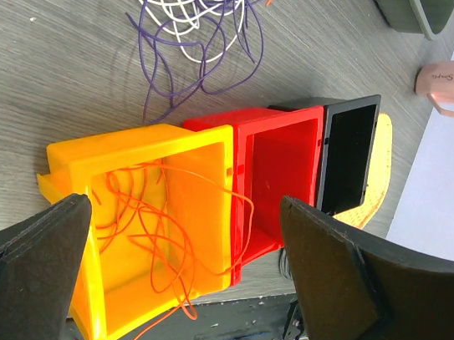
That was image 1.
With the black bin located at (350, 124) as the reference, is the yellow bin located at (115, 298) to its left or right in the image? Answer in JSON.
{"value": "left"}

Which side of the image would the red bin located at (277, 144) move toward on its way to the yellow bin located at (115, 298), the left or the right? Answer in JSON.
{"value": "left"}

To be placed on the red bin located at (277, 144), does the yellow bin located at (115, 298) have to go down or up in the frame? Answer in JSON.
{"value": "up"}

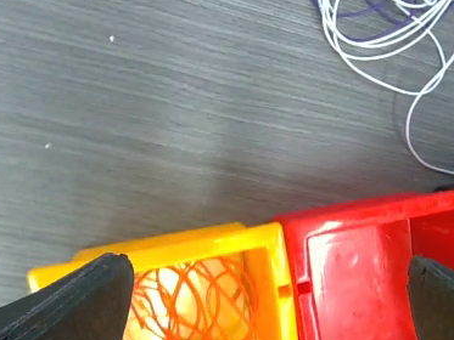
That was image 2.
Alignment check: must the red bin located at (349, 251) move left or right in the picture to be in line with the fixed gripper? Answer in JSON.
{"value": "left"}

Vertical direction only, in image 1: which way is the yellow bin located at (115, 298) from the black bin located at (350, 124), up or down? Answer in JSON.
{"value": "down"}

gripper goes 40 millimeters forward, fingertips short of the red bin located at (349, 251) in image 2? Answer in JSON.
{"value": true}

